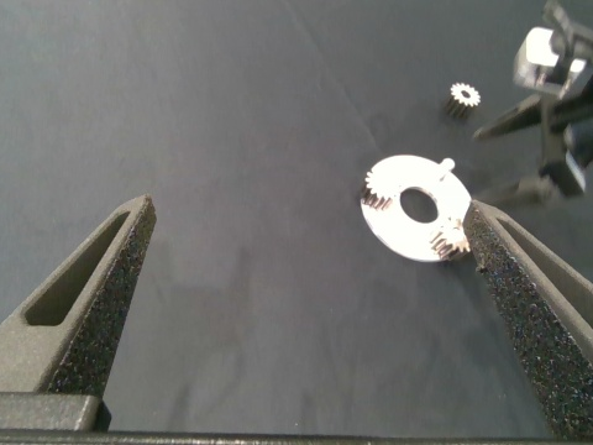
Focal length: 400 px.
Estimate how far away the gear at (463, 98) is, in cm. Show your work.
Real size ~ 4.8 cm
Edges: (458, 117), (468, 85)
Apparent size = sqrt((468 - 458)**2 + (117 - 85)**2) = 34 px
Distance from the camera = focal length * real size / apparent size = 400 * 4.8 / 34 = 56.5 cm
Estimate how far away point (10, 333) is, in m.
0.075
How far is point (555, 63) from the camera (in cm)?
33.8
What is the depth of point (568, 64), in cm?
32.7
